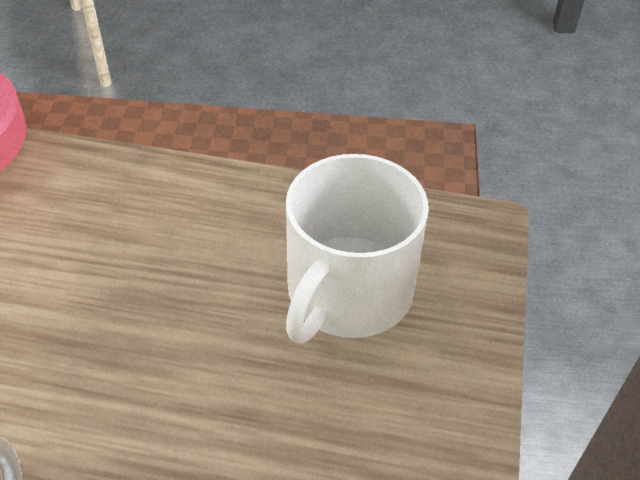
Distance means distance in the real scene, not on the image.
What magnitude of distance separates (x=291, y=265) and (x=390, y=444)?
0.12m

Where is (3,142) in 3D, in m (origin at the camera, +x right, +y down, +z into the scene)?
(-0.235, -0.072, 0.592)

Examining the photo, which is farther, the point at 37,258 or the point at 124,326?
the point at 37,258

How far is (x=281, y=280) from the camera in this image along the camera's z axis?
541 millimetres

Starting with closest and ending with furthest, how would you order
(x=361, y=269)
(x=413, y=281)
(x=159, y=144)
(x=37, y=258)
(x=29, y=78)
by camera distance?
(x=361, y=269), (x=413, y=281), (x=37, y=258), (x=159, y=144), (x=29, y=78)

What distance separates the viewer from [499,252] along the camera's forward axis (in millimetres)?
560

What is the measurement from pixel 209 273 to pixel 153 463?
0.458 ft

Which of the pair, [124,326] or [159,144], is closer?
[124,326]

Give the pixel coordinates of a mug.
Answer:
(352, 222)

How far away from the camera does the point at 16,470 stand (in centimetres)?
40.3

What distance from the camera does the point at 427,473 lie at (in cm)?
45.1

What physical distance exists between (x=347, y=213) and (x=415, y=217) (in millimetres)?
58

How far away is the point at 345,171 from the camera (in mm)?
513

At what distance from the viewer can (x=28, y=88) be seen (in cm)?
208.2

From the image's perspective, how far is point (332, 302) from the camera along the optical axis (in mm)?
486

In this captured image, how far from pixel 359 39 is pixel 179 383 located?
6.204ft

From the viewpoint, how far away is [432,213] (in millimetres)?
584

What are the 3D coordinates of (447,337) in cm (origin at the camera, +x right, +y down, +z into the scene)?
(8.2, 6.3, 51.2)
